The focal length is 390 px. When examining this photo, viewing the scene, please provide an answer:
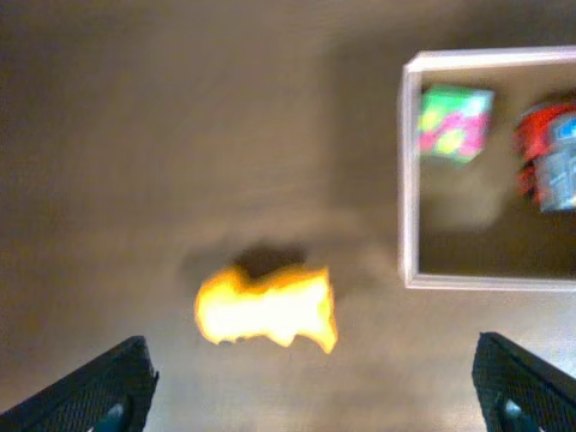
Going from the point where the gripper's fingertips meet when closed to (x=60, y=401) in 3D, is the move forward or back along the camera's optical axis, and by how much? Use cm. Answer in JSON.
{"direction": "back", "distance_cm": 2.9}

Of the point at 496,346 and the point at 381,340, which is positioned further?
the point at 381,340

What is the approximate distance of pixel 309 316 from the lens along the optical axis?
1.241 ft

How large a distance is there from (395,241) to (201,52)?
0.312 meters

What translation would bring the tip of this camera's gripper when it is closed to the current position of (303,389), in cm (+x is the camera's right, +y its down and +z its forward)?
(1.1, 15.9, 33.7)

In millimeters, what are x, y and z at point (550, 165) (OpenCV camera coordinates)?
(232, -45, 327)

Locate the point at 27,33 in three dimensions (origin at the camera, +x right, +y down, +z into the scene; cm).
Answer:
(-32.7, -23.0, 51.2)

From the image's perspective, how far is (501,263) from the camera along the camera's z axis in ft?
1.266

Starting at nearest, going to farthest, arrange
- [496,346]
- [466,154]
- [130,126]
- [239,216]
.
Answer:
[496,346] → [466,154] → [239,216] → [130,126]

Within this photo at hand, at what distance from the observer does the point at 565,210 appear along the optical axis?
14.67 inches

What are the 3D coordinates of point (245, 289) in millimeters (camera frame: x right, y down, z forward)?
(-43, 75, 399)

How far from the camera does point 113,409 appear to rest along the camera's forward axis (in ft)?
0.266

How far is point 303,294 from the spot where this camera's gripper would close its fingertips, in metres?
0.282

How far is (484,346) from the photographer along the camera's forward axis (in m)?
0.088

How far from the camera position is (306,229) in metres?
0.433

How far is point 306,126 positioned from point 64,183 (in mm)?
309

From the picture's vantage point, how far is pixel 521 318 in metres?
0.383

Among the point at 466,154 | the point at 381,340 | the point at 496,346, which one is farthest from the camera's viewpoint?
the point at 381,340

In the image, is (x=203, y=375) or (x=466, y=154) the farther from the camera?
(x=203, y=375)

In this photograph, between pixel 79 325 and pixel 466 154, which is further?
pixel 79 325

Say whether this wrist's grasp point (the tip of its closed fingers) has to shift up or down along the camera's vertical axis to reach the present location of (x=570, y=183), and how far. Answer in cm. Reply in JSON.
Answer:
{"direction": "up", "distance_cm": 6.2}

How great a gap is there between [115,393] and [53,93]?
0.529 metres

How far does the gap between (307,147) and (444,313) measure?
0.233 metres

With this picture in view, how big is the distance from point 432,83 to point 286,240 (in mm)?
221

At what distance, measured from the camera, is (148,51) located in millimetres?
476

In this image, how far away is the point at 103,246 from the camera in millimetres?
486

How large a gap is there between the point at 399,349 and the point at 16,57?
58.5cm
